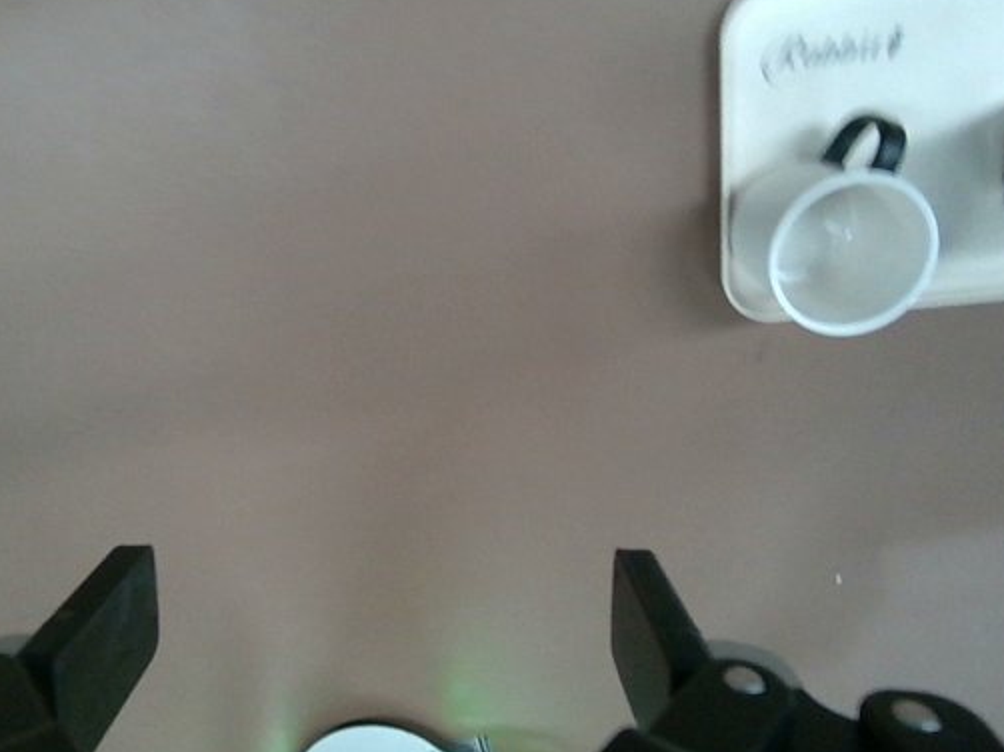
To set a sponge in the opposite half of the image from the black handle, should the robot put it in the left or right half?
Left.
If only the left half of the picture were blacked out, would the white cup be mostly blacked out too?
No.
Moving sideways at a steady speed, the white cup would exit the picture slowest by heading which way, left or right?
Left.
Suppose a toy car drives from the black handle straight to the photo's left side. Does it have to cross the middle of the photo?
Yes.
